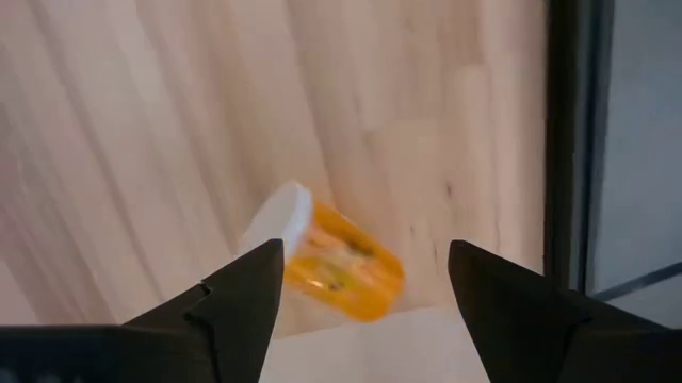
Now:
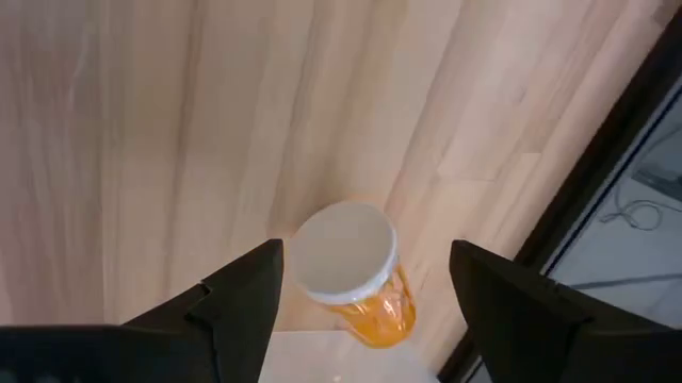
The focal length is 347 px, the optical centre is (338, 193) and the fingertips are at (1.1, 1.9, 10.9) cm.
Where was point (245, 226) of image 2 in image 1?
[199, 232]
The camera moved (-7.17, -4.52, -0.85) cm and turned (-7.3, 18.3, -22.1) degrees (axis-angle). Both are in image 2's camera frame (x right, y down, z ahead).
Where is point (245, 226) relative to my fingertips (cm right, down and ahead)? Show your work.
Same point in image 1: (199, 232)
Lens distortion: small
Without the rotation = (199, 232) rotated by (7.3, -18.3, 22.1) degrees = (51, 100)
Disparity in x = 51 - 245 = -194 px
Pixels from centre = 51 - 338 = -287 px
Depth = (focal length * move right - pixels from centre * move ahead) / disparity = (347 * (-7.17) - (-287) * (-0.85)) / (-194) = (-2487.99 - 243.95) / (-194) = -2731.94 / (-194) = 14.1 cm
Right of the camera = (x - centre x) * depth / focal length = (245 - 338) * 14.1 / 347 = -3.8 cm
Down from the camera = (y - centre y) * depth / focal length = (226 - 193) * 14.1 / 347 = 1.3 cm
Offset = (right, down, depth) - fingertips = (-3.8, 1.3, 14.1) - (1.1, 1.9, 10.9) = (-4.9, -0.6, 3.2) cm
Would the fingertips close on that exact spot? no
